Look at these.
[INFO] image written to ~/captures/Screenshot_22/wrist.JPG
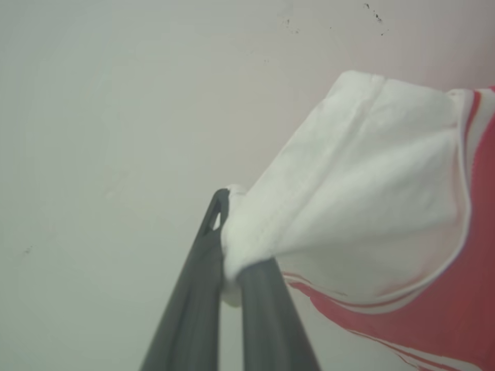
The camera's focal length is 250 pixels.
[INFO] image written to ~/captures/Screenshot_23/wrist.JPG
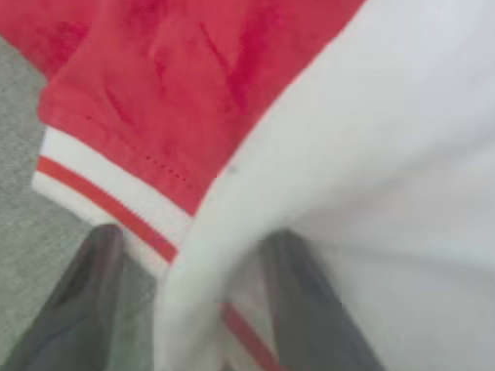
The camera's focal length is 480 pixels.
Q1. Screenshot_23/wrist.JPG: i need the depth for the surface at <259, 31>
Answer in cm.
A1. That's 11.7 cm.

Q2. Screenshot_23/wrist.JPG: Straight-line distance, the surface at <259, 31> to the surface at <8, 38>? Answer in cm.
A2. About 6.9 cm apart.

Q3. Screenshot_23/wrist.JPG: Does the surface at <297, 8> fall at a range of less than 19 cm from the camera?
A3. yes

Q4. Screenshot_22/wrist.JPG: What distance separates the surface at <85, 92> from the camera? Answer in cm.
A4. The depth is 30.7 cm.

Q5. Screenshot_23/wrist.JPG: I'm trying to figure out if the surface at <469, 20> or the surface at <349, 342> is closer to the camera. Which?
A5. The surface at <349, 342> is the nearer one.

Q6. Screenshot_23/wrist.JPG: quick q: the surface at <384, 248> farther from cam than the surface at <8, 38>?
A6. no

